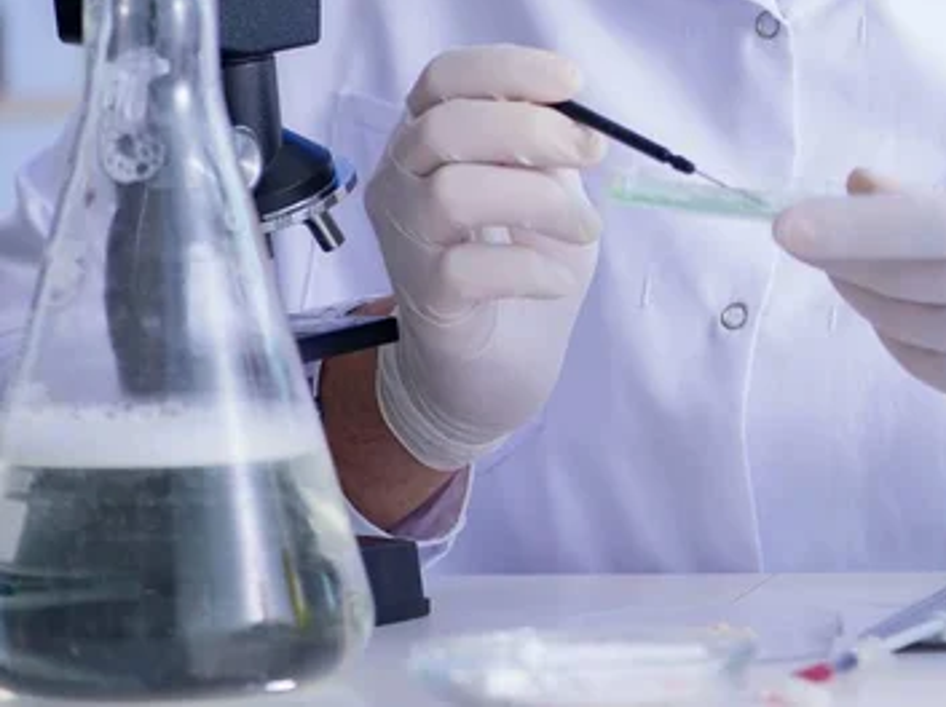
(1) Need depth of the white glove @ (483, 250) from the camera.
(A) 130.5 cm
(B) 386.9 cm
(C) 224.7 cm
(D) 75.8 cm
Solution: (A) 130.5 cm
